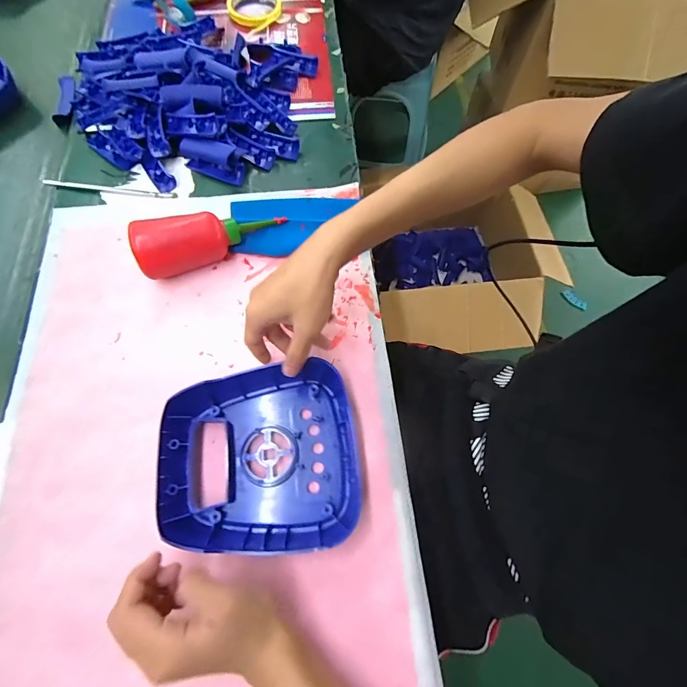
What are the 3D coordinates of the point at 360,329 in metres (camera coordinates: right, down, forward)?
(0.019, -0.016, 0.417)

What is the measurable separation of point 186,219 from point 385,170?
34.64 inches

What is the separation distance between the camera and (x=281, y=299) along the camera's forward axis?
311 millimetres

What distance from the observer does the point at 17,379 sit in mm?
390

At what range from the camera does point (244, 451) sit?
0.36 meters

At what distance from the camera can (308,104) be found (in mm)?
560

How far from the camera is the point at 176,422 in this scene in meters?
0.35

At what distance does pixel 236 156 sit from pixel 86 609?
526 mm

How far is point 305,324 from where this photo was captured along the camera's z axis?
31.5cm

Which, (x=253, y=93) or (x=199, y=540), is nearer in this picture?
(x=199, y=540)

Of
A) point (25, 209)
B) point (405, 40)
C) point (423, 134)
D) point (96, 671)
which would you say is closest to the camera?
point (96, 671)

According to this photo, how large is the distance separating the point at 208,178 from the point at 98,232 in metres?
0.16

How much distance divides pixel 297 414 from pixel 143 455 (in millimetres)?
159

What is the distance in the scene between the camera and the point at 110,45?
58.2cm

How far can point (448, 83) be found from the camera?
65.88 inches

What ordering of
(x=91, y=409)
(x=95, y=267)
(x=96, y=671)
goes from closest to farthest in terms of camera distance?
(x=96, y=671), (x=91, y=409), (x=95, y=267)

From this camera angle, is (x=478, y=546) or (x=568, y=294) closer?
(x=478, y=546)

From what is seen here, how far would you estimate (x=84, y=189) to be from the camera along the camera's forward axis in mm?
496

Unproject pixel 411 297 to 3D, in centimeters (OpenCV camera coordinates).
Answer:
(17.2, -11.6, 92.5)

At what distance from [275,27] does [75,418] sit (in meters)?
0.69

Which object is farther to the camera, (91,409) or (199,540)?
(91,409)

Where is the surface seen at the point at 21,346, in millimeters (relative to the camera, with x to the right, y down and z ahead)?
(-356, 3, 404)

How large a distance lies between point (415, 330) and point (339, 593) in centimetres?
69.6
